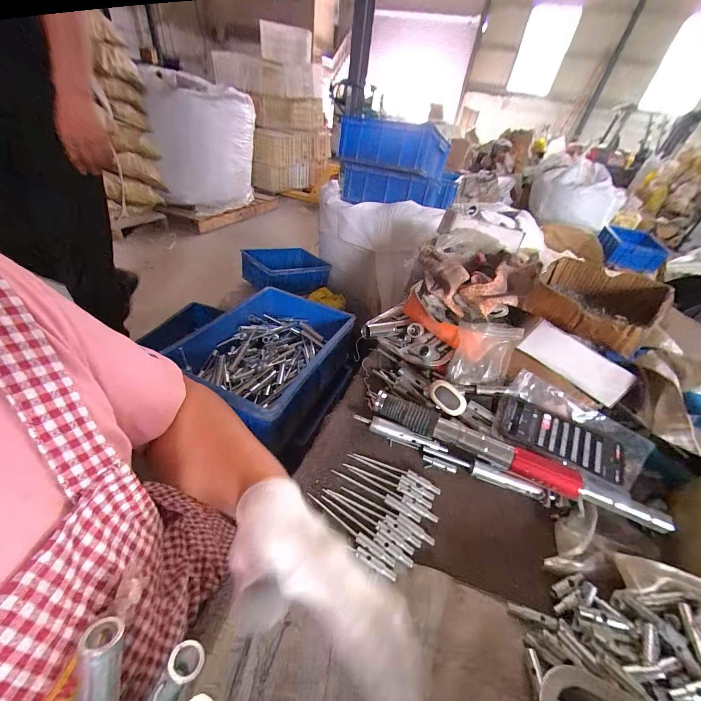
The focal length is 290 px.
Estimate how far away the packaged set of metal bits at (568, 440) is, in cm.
44.7
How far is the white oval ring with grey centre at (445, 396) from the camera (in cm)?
49.3
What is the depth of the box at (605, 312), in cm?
51.2
